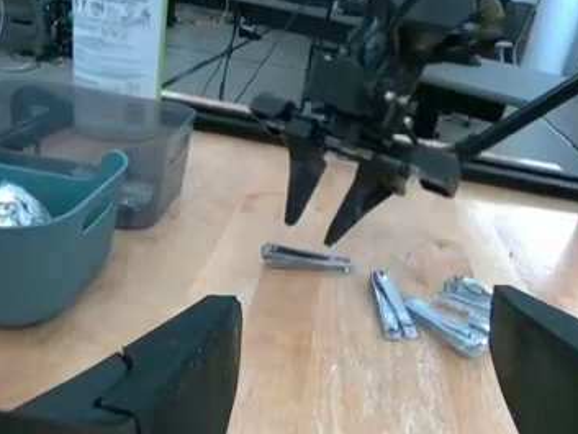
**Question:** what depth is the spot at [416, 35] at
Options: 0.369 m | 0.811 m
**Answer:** 0.369 m

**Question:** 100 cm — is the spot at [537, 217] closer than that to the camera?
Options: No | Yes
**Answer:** Yes

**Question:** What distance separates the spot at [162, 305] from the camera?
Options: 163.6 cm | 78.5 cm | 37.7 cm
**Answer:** 37.7 cm

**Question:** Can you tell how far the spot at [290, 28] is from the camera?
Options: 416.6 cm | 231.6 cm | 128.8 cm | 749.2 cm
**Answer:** 128.8 cm

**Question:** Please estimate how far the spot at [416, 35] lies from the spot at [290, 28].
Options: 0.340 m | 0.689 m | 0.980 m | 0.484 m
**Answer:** 0.980 m

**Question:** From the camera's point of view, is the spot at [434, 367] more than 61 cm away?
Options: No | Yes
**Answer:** No

